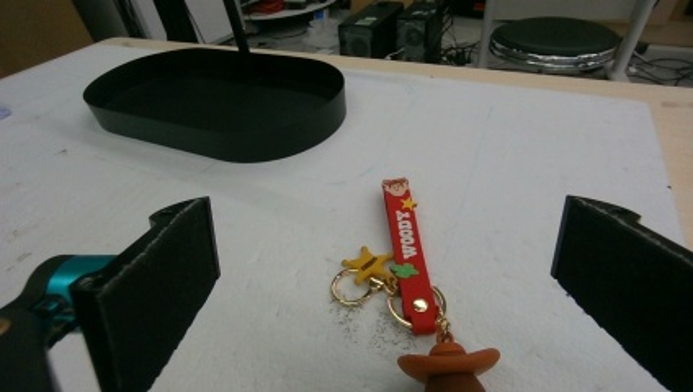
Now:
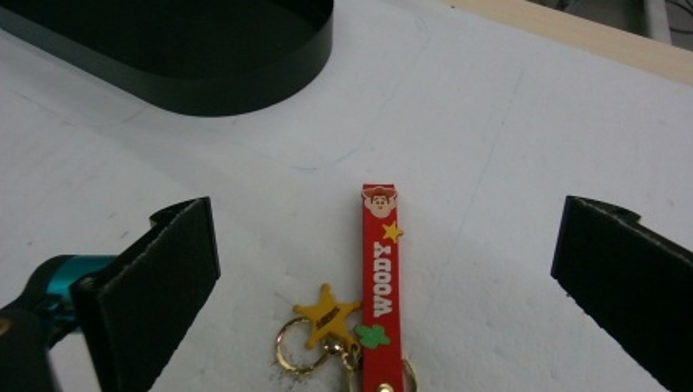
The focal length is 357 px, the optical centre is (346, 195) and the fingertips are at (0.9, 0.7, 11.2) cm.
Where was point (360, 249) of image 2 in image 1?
[386, 220]
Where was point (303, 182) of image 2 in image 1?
[337, 190]
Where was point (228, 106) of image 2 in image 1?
[274, 152]
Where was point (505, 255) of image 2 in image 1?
[501, 215]
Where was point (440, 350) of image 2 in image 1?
[460, 278]
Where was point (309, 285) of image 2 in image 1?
[352, 250]
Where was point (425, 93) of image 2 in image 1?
[420, 128]
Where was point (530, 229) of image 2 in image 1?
[517, 197]
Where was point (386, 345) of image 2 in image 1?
[416, 275]
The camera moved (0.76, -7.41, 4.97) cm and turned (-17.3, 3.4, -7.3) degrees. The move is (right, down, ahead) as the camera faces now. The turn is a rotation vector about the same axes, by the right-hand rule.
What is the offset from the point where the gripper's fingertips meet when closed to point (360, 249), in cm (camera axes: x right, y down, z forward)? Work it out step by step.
In image 1: (386, 220)
Lens distortion: small
With the camera's turn undone = (386, 220) rotated by (17.3, -3.4, 7.3) degrees = (369, 115)
Shift in y = 115 − 249 = -134 px
Pixels from centre = 115 − 195 = -80 px
Depth = (focal length × move down − pixels from centre × move ahead) / shift = (357 × (-7.41) − (-80) × 4.97) / (-134) = (-2645.37 − (-397.6)) / (-134) = -2247.77 / (-134) = 16.8 cm
Right of the camera = (x − centre x) × depth / focal length = (360 − 346) × 16.8 / 357 = 0.7 cm
Down from the camera = (y − centre y) × depth / focal length = (249 − 195) × 16.8 / 357 = 2.5 cm
Offset = (right, down, depth) − fingertips = (0.7, 2.5, 16.8) − (0.9, 0.7, 11.2) = (-0.2, 1.8, 5.6) cm
Between the fingers? no
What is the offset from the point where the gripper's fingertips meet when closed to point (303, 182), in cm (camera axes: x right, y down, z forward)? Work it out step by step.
In image 1: (337, 190)
Lens distortion: small
With the camera's turn undone = (337, 190) rotated by (17.3, -3.4, 7.3) degrees = (323, 76)
Shift in y = 76 − 182 = -106 px
Pixels from centre = 76 − 195 = -119 px
Depth = (focal length × move down − pixels from centre × move ahead) / shift = (357 × (-7.41) − (-119) × 4.97) / (-106) = (-2645.37 − (-591.43)) / (-106) = -2053.94 / (-106) = 19.4 cm
Right of the camera = (x − centre x) × depth / focal length = (303 − 346) × 19.4 / 357 = -2.3 cm
Down from the camera = (y − centre y) × depth / focal length = (182 − 195) × 19.4 / 357 = -0.7 cm
Offset = (right, down, depth) − fingertips = (-2.3, -0.7, 19.4) − (0.9, 0.7, 11.2) = (-3.2, -1.4, 8.2) cm
Between the fingers? no
